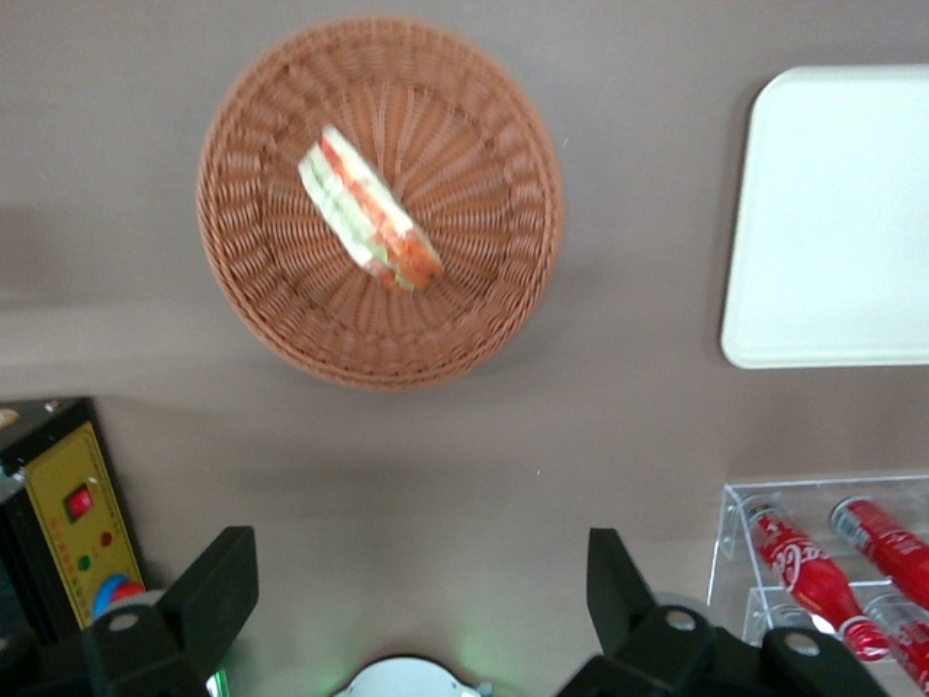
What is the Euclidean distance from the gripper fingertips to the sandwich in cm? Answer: 28.7
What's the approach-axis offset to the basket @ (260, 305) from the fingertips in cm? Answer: 33.2
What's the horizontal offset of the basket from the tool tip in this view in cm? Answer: left: 16.5
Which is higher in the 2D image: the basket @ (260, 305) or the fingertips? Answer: the basket @ (260, 305)
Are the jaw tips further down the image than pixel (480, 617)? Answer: no
